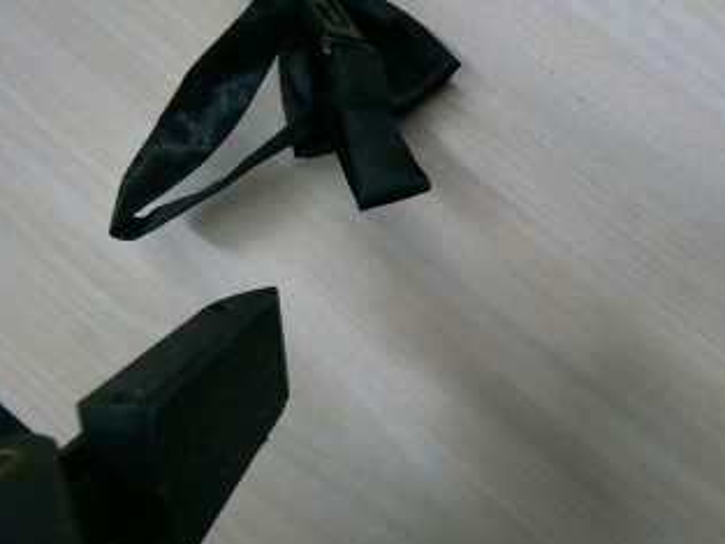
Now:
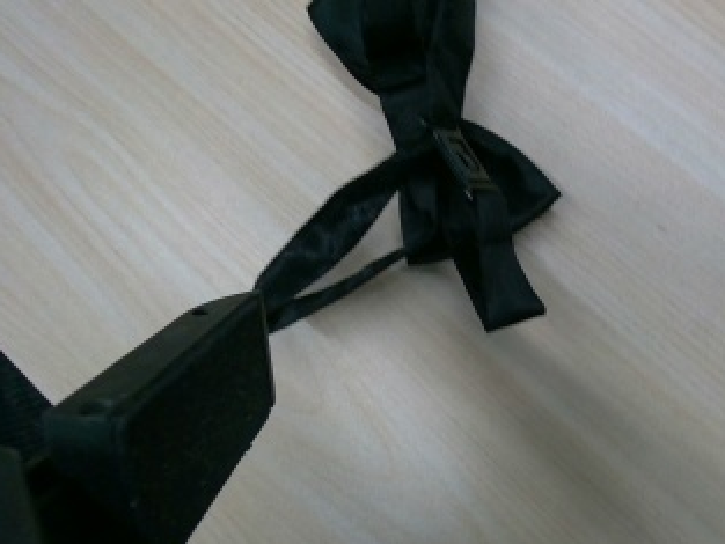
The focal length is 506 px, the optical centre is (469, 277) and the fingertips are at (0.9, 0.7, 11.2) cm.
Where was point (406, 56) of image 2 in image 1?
out of view
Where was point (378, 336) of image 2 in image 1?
[273, 242]
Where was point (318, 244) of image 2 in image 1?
[186, 135]
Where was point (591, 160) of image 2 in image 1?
[497, 27]
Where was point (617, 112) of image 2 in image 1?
out of view
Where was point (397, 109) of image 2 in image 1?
out of view
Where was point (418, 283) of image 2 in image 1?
[312, 180]
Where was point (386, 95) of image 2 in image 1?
out of view
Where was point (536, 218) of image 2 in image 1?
[434, 95]
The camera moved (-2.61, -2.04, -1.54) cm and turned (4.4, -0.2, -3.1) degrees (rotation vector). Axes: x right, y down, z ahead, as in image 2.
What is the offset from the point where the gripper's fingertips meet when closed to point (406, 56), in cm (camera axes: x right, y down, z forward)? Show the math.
In image 1: out of view, so can't triangulate
Depth by eye ~ 15.1 cm
Right of the camera = (x - centre x) * depth / focal length = (406 - 469) * 15.1 / 506 = -1.9 cm
Down from the camera = (y - centre y) * depth / focal length = (56 - 277) * 15.1 / 506 = -6.6 cm
From the fingertips = (right, down, depth) - fingertips = (-1.9, -6.6, 15.1) - (0.9, 0.7, 11.2) = (-2.8, -7.3, 3.9) cm
Is that point where the fingertips would close? no
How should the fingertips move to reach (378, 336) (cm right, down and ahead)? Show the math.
In image 1: (273, 242)
Lens distortion: small
Corrected for the turn = (273, 242) rotated by (-4.4, 0.2, 3.1) degrees = (277, 270)
Parallax in x = 277 - 378 = -101 px
Pixels from centre = 277 - 469 = -192 px
Depth = (focal length * move right - pixels from centre * move ahead) / parallax = (506 * (-2.61) - (-192) * (-1.54)) / (-101) = (-1320.66 - 295.68) / (-101) = -1616.34 / (-101) = 16.0 cm
Right of the camera = (x - centre x) * depth / focal length = (378 - 469) * 16.0 / 506 = -2.9 cm
Down from the camera = (y - centre y) * depth / focal length = (336 - 277) * 16.0 / 506 = 1.9 cm
From the fingertips = (right, down, depth) - fingertips = (-2.9, 1.9, 16.0) - (0.9, 0.7, 11.2) = (-3.8, 1.2, 4.8) cm
Is that point where the fingertips would close? no
